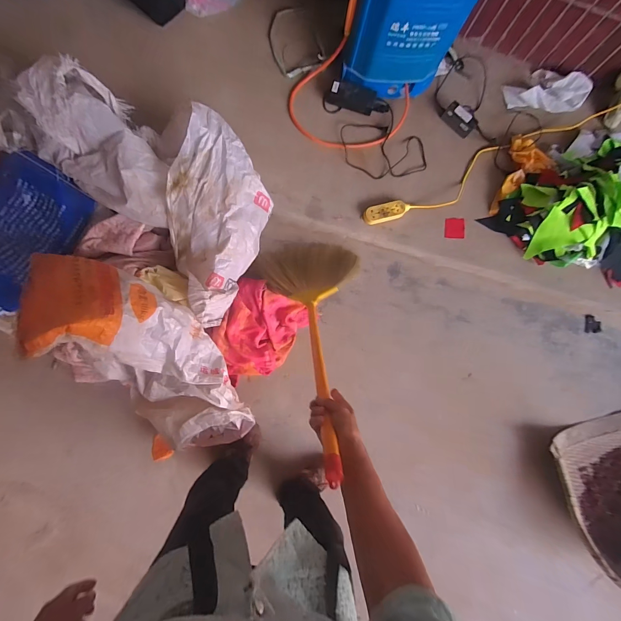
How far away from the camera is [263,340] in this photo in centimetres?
108.4

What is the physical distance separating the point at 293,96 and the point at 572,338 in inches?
57.34

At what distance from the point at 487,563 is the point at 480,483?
26.1 cm

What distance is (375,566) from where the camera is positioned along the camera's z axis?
39.9 cm

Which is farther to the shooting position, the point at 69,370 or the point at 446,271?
the point at 446,271

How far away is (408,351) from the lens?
4.174 feet

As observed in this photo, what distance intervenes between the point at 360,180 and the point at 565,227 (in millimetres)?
762

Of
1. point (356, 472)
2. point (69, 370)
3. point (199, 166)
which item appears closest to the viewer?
point (356, 472)

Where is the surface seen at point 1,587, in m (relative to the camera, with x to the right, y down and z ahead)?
(-0.886, 0.794, 0.906)

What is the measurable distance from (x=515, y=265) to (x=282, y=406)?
104.5 cm

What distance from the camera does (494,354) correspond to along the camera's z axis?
4.060 feet

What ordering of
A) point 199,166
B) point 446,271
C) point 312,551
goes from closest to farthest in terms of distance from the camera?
1. point 312,551
2. point 199,166
3. point 446,271

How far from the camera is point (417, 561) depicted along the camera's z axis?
1.283ft

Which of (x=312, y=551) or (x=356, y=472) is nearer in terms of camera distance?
(x=356, y=472)

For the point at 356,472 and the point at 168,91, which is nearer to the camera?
the point at 356,472

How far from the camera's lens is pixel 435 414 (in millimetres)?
1240

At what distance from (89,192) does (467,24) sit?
1.50m

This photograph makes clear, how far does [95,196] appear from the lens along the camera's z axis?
92.6 centimetres

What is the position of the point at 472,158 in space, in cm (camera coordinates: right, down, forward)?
(64.0, -60.1, 125.1)

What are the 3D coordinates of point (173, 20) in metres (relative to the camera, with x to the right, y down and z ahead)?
(-0.474, -1.005, 1.095)

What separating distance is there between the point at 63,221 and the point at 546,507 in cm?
184.0

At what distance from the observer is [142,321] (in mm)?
708

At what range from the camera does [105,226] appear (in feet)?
3.11
